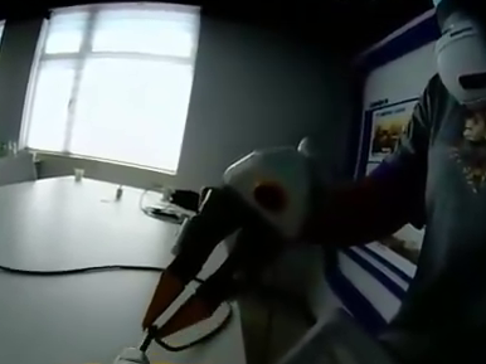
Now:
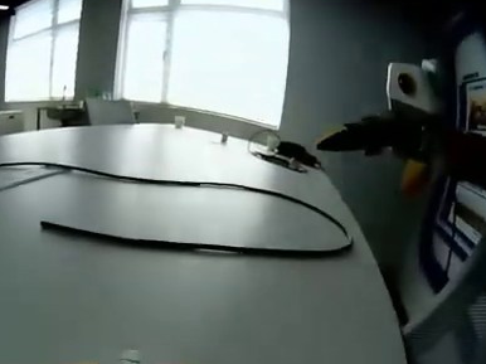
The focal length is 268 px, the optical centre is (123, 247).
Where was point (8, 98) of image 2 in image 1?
out of view
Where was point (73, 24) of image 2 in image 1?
out of view
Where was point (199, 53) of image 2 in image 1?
[103, 102]
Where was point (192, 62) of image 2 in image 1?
[95, 111]
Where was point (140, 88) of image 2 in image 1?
[44, 137]
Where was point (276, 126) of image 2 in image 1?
[173, 171]
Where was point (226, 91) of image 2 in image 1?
[126, 139]
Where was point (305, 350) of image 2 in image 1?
out of view
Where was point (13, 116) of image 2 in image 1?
out of view
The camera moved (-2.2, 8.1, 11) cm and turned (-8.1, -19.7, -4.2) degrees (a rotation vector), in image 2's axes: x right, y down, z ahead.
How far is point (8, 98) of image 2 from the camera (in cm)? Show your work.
Same point in image 1: out of view, so can't triangulate
Depth by eye ≈ 407.2 cm
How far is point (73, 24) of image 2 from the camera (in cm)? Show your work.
Same point in image 1: out of view, so can't triangulate
Depth by eye ≈ 271.8 cm
